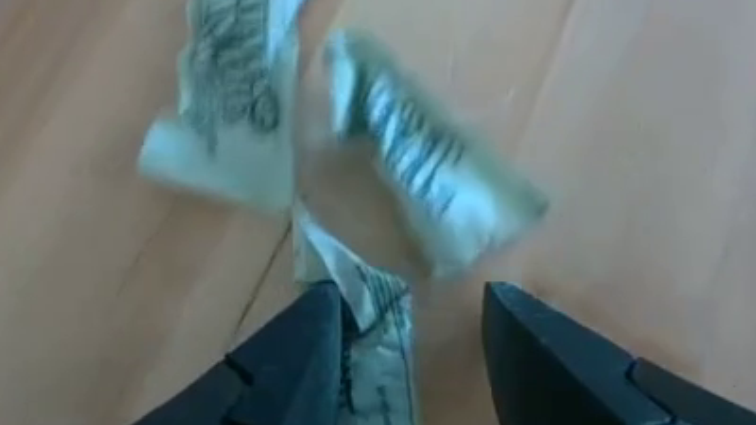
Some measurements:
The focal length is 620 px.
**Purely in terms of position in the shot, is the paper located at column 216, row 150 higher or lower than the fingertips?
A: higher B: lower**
A

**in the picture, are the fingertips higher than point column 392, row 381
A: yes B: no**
A

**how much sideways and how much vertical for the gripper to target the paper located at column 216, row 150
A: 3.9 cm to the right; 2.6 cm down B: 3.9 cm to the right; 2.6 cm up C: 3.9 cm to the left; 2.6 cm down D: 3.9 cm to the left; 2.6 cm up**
D

